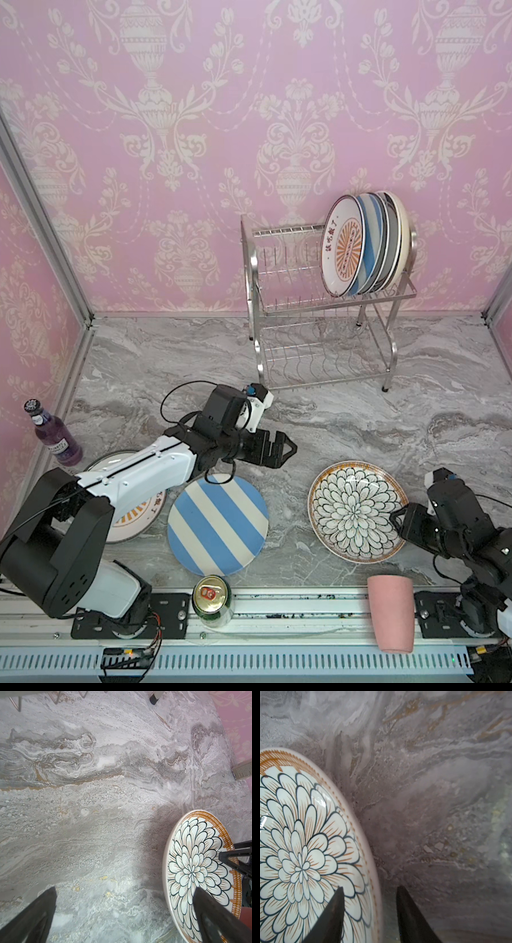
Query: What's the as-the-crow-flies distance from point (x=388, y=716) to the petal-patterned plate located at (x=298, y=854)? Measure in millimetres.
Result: Around 146 mm
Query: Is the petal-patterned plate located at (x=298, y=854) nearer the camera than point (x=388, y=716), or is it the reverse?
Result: Point (x=388, y=716)
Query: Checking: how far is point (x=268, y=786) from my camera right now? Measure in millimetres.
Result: Around 128 mm
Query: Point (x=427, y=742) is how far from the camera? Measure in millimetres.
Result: Around 90 mm
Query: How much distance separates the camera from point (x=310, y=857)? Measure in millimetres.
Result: Around 132 mm
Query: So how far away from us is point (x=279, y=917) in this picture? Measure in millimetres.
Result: Around 152 mm
